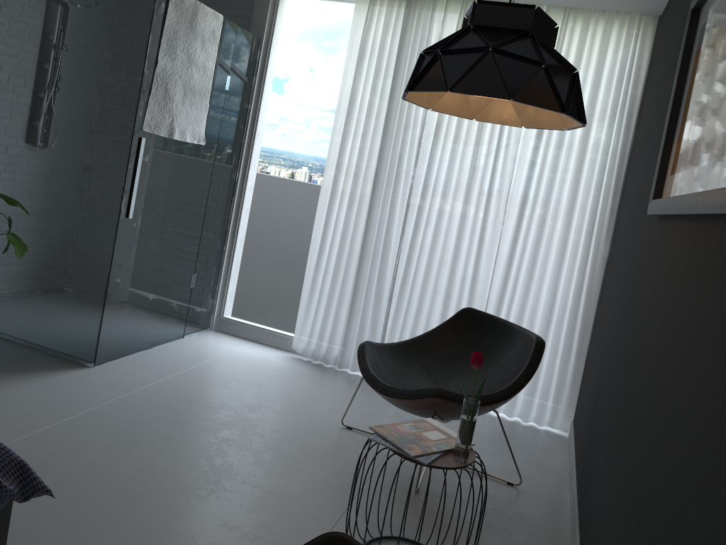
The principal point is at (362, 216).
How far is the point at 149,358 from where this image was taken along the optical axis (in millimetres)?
3702

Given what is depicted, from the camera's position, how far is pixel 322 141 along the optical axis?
4.34 metres

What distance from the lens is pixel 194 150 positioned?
3.89m

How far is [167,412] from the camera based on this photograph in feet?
9.86

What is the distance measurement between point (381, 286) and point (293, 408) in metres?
1.04

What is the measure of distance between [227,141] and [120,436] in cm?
213

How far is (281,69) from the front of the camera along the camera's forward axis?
443cm

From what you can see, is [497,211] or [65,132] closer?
[65,132]

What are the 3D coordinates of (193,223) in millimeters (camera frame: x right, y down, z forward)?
(-1092, 47, 4046)

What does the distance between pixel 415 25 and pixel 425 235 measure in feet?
4.39

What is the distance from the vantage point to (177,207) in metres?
3.84

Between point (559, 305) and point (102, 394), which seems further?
point (559, 305)

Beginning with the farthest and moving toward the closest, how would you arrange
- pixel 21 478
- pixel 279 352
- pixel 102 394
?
pixel 279 352 > pixel 102 394 > pixel 21 478

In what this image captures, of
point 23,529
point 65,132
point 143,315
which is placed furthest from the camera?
point 143,315

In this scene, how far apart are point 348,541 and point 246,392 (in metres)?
2.12

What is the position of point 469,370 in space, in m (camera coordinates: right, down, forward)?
(0.55, 0.80, 3.25)

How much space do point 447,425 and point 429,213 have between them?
1278 mm

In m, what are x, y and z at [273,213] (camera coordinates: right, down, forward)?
(-0.64, -0.02, 4.45)

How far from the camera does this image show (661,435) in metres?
1.38

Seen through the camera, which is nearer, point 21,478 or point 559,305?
point 21,478

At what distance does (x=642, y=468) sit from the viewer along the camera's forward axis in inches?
59.2

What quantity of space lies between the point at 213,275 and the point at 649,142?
293cm

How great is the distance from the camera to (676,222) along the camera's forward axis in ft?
5.67
